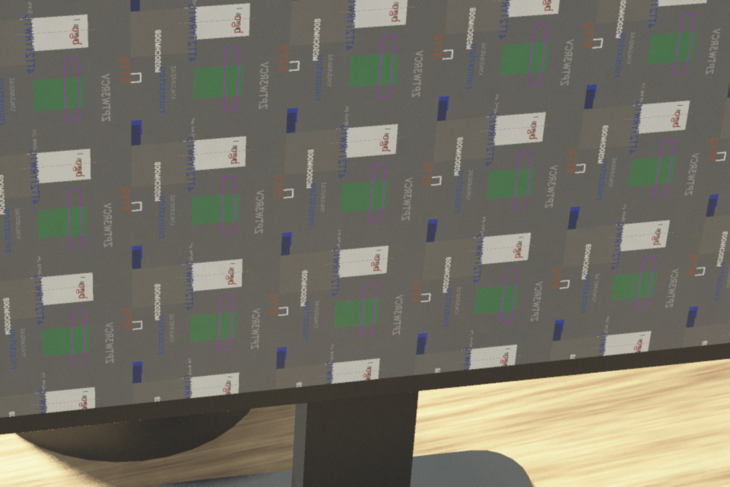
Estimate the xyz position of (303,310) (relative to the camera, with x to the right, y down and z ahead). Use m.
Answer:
(-0.028, 0.031, 1.083)

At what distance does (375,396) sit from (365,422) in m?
0.017

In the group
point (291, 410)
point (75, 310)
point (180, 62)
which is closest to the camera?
point (180, 62)

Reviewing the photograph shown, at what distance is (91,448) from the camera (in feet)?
4.174

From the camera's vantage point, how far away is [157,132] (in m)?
1.005

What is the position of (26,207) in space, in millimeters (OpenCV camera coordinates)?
(-145, -15, 1014)

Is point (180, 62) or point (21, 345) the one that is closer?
point (180, 62)

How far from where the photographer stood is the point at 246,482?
125.7 centimetres

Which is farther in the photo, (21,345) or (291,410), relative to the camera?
(291,410)

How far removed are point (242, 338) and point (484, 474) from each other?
235mm

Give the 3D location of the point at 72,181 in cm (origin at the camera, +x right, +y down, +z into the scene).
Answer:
(-12.5, -2.6, 101.1)

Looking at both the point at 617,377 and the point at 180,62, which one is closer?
the point at 180,62

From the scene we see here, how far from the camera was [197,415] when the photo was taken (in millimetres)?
1275

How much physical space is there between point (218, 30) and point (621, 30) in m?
0.177

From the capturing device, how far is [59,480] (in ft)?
4.148

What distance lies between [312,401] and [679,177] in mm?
202

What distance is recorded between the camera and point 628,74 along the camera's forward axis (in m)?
1.040

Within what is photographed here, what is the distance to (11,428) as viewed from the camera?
1.089 metres

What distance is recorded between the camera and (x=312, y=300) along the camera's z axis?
1081 mm

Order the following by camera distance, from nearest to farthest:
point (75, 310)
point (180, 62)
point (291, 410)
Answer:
point (180, 62), point (75, 310), point (291, 410)

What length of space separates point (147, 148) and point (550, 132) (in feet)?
0.591

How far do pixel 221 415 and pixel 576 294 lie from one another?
10.24 inches

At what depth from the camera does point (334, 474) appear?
1.166 m
